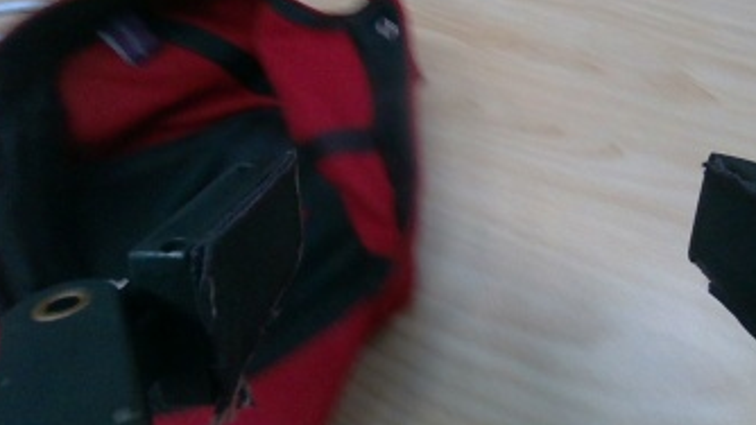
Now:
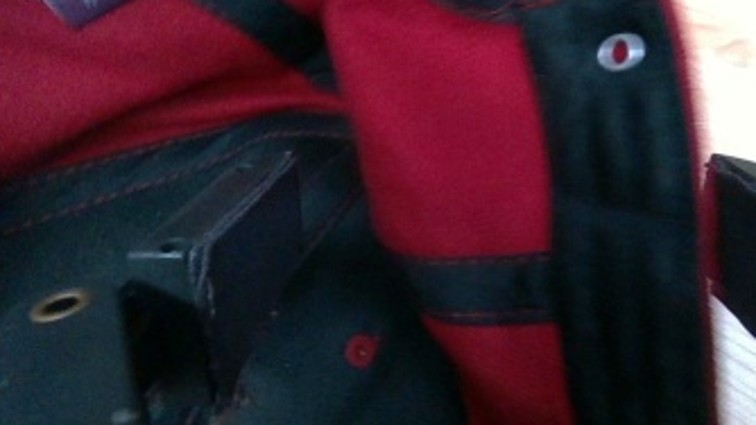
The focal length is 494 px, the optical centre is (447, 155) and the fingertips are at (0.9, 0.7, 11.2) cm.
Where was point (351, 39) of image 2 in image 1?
[271, 53]
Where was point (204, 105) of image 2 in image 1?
[203, 107]
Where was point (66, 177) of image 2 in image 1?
[129, 158]
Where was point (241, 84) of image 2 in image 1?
[220, 94]
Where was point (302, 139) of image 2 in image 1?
[259, 117]
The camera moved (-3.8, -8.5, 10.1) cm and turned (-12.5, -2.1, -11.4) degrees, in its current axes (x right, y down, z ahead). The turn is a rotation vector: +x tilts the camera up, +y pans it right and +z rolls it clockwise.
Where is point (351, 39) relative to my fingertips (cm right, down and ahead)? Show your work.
Same point in image 1: (271, 53)
Lens distortion: small
Corrected for the turn = (271, 53) rotated by (12.5, 2.1, 11.4) degrees = (314, -98)
Disparity in y = -98 - 39 = -137 px
Pixels from centre = -98 - 155 = -253 px
Depth = (focal length · move down - pixels from centre · move ahead) / disparity = (494 · (-8.5) - (-253) · 10.1) / (-137) = (-4199 - (-2555.3)) / (-137) = -1643.7 / (-137) = 12.0 cm
Right of the camera = (x - centre x) · depth / focal length = (351 - 447) · 12.0 / 494 = -2.3 cm
Down from the camera = (y - centre y) · depth / focal length = (39 - 155) · 12.0 / 494 = -2.8 cm
From the fingertips = (right, down, depth) - fingertips = (-2.3, -2.8, 12.0) - (0.9, 0.7, 11.2) = (-3.2, -3.5, 0.8) cm
Would the fingertips close on that exact spot? no
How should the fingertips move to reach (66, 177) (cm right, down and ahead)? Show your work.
Same point in image 1: (129, 158)
Lens distortion: small
Corrected for the turn = (129, 158) rotated by (12.5, 2.1, 11.4) degrees = (159, -12)
Disparity in y = -12 - 177 = -189 px
Pixels from centre = -12 - 155 = -167 px
Depth = (focal length · move down - pixels from centre · move ahead) / disparity = (494 · (-8.5) - (-167) · 10.1) / (-189) = (-4199 - (-1686.7)) / (-189) = -2512.3 / (-189) = 13.3 cm
Right of the camera = (x - centre x) · depth / focal length = (66 - 447) · 13.3 / 494 = -10.3 cm
Down from the camera = (y - centre y) · depth / focal length = (177 - 155) · 13.3 / 494 = 0.6 cm
From the fingertips = (right, down, depth) - fingertips = (-10.3, 0.6, 13.3) - (0.9, 0.7, 11.2) = (-11.2, -0.1, 2.1) cm
Would the fingertips close on that exact spot? no
